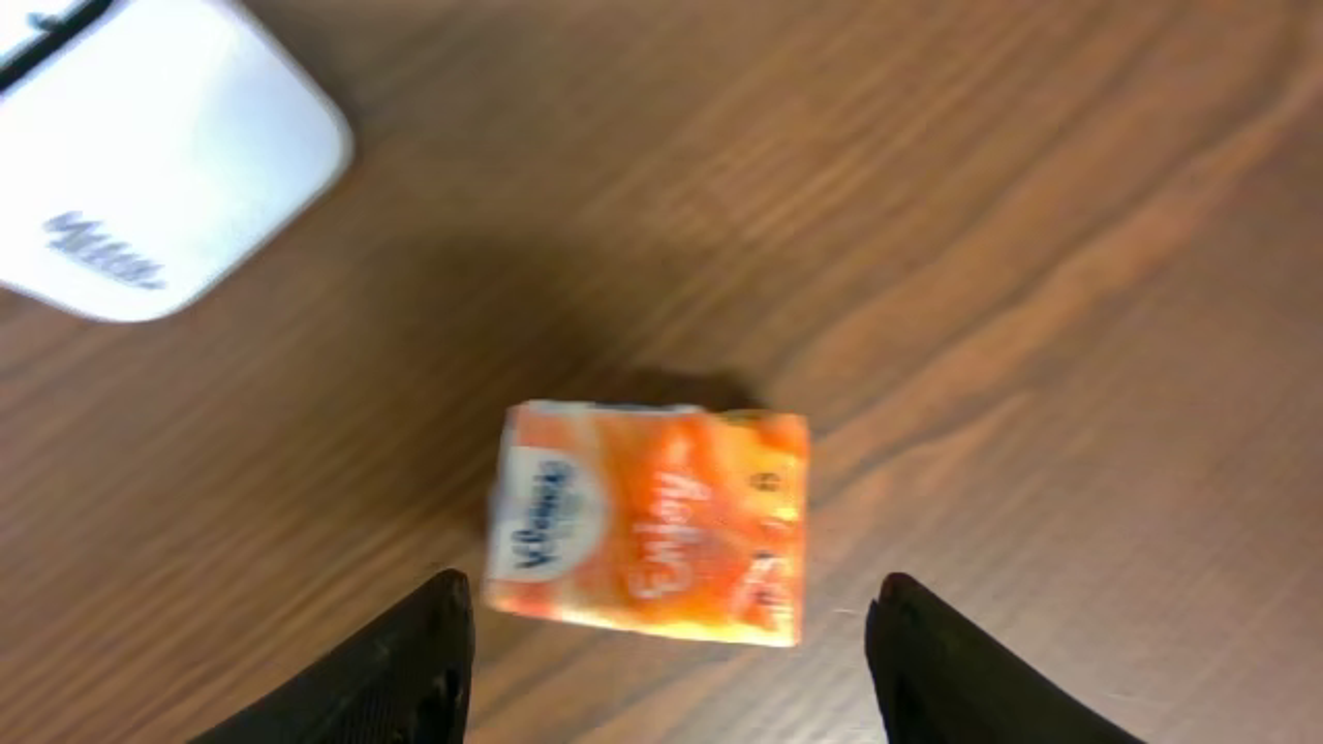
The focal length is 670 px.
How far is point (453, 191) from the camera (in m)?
0.20
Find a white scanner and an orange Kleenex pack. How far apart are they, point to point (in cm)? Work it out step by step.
White scanner: pixel (143, 168), depth ≈ 15.4 cm
Orange Kleenex pack: pixel (645, 523), depth ≈ 15.2 cm
Gap in the image plane ≈ 14.3 cm
Depth gap = 15.4 − 15.2 = 0.2 cm
Distance = √(gap in the image plane² + depth gap²) = √(14.3² + 0.2²) = 14.3 cm
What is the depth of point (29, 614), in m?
0.19
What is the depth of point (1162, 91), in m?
0.20
